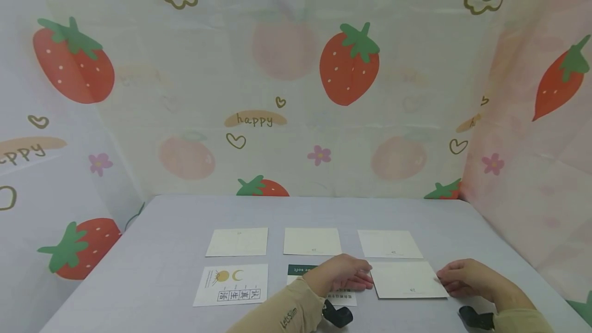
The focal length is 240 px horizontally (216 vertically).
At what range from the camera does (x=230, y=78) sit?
1.836 ft

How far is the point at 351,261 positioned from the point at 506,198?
48.8cm

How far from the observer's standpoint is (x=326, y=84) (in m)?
0.576

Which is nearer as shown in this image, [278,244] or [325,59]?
[325,59]

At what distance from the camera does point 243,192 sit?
0.762 metres

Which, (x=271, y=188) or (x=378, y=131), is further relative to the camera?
(x=271, y=188)

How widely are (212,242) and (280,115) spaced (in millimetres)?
401

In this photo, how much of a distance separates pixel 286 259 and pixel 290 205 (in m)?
0.220

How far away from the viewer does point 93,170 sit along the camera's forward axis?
647 mm

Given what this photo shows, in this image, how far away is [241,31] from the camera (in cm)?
49.9

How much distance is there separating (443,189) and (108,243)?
98.6 centimetres

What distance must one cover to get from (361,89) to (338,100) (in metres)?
0.062

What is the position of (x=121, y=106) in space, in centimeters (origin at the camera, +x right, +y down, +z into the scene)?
(-44.4, -16.6, 59.3)

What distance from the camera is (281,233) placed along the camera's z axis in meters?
0.637

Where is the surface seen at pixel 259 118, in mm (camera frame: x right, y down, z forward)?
(-103, -140, 620)

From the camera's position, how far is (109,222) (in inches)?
25.36

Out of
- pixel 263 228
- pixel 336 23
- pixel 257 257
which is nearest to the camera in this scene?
pixel 336 23

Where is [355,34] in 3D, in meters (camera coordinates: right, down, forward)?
(0.121, -0.318, 0.512)

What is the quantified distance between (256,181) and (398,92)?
19.02 inches

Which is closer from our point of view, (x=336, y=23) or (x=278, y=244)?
(x=336, y=23)

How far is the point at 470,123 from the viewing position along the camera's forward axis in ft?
2.007

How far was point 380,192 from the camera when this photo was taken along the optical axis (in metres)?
0.765

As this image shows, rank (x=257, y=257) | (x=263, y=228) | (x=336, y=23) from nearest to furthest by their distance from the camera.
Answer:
(x=336, y=23) < (x=257, y=257) < (x=263, y=228)
